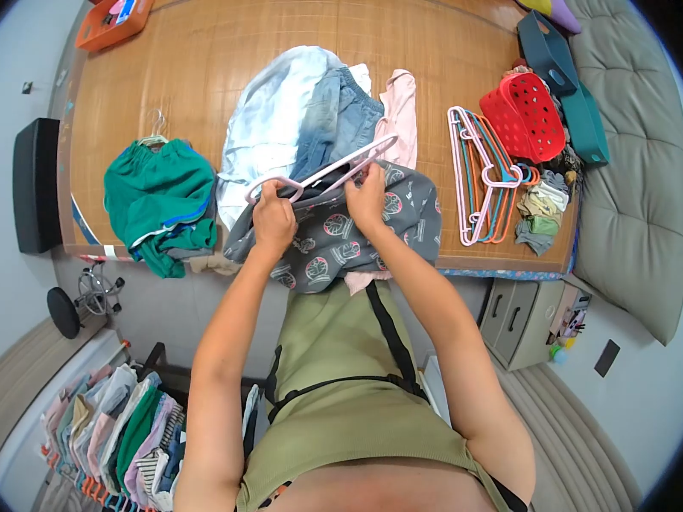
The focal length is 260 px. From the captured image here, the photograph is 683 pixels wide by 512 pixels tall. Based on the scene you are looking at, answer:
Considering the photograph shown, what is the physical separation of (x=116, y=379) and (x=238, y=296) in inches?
41.14

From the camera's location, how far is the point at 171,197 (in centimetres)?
56.6

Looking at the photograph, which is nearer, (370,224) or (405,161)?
(370,224)

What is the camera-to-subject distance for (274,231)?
0.393 m

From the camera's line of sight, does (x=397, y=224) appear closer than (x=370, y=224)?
No

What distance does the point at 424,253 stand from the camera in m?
0.715

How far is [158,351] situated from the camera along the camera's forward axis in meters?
1.168

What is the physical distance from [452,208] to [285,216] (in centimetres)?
51.6

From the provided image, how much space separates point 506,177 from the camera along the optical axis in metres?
0.629

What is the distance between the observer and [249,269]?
37.3cm

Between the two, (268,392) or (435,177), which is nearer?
(268,392)

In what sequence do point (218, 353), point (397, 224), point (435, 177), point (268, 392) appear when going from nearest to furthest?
1. point (218, 353)
2. point (268, 392)
3. point (397, 224)
4. point (435, 177)

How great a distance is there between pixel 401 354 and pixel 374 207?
280mm

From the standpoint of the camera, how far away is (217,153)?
596mm

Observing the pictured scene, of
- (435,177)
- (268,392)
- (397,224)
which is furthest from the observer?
(435,177)

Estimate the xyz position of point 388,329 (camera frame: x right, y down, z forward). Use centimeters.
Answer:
(10.2, 15.8, 54.2)

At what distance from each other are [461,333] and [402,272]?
0.442ft

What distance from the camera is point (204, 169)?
0.542m

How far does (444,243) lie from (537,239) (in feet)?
1.147

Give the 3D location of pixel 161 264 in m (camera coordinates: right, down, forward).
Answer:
(-0.485, 0.023, 0.588)

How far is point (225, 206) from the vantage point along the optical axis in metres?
0.623

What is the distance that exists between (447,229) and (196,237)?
69.7cm

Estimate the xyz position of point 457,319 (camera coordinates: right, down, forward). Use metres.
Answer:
(0.162, 0.087, 0.333)
